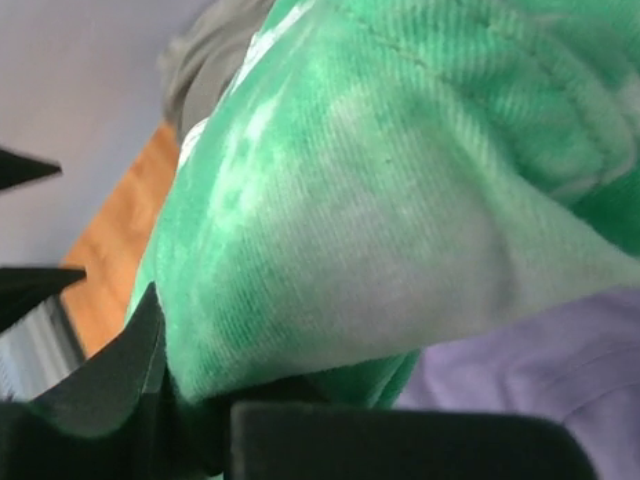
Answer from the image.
How far apart are the spot at column 386, row 87 and the spot at column 477, row 254 in real space, point to point? ~2.4 cm
How far apart are the spot at column 448, row 283 and the spot at column 60, row 222 in real space, point to point? ~83.0 cm
How far apart are the spot at column 312, row 255 and the spot at column 473, row 170 in real space, point to point? ~2.3 cm
The spot at column 386, row 87 — depth? ~7.7 cm
